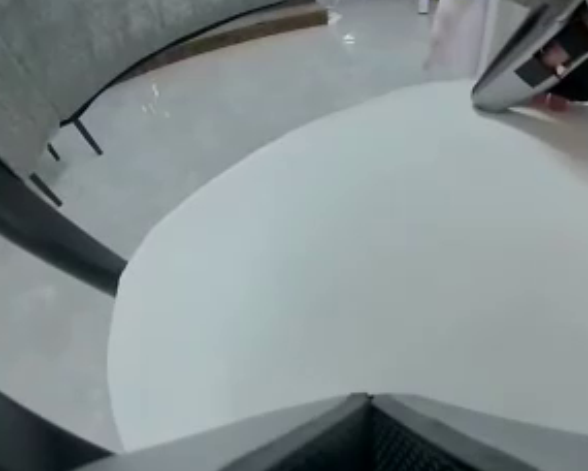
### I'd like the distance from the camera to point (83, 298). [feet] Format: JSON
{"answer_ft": 2.7}

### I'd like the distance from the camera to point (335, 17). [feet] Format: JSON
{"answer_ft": 6.6}

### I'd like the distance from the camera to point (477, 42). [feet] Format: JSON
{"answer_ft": 1.9}

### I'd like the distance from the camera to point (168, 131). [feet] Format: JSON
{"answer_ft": 4.3}

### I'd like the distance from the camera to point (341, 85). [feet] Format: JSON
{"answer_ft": 4.2}

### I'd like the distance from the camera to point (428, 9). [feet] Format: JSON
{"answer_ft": 6.3}

